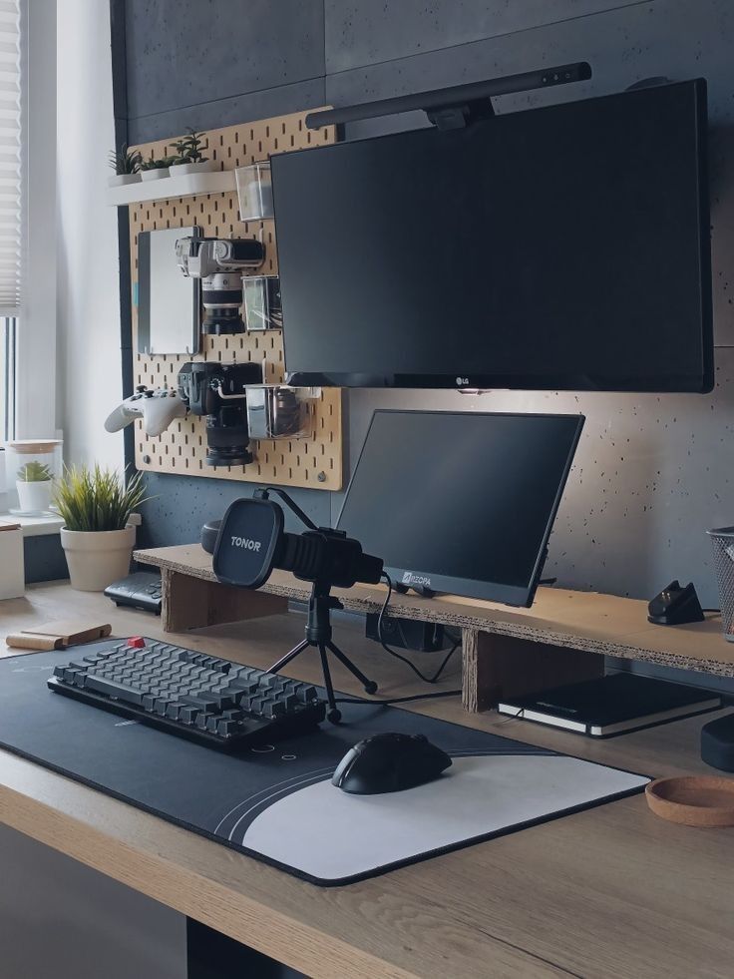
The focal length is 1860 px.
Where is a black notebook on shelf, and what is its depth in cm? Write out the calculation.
Location: (611, 705)
Endpoints: (498, 709), (719, 699)
Size in the image = sqrt((719 - 498)^2 + (709 - 699)^2) = 221 px
Real size: about 25.5 cm
Distance from the camera = focal length * real size / size in the image = 1860 * 25.5 / 221 = 214.6 cm
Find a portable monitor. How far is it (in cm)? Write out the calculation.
Location: (462, 498)
Endpoints: (340, 514), (563, 486)
Size in the image = sqrt((563 - 340)^2 + (514 - 486)^2) = 225 px
Real size: about 28.6 cm
Distance from the camera = focal length * real size / size in the image = 1860 * 28.6 / 225 = 236.4 cm
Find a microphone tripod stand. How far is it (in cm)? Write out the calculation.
Location: (324, 645)
Endpoints: (313, 583), (340, 720)
Size in the image = sqrt((340 - 313)^2 + (720 - 583)^2) = 140 px
Real size: about 16.4 cm
Distance from the camera = focal length * real size / size in the image = 1860 * 16.4 / 140 = 217.9 cm
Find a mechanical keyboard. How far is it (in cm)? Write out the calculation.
Location: (189, 692)
Endpoints: (56, 668), (323, 718)
Size in the image = sqrt((323 - 56)^2 + (718 - 668)^2) = 272 px
Real size: about 31.1 cm
Distance from the camera = focal length * real size / size in the image = 1860 * 31.1 / 272 = 212.7 cm
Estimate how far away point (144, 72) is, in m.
3.091
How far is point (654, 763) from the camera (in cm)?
198.1
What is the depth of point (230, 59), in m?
2.889
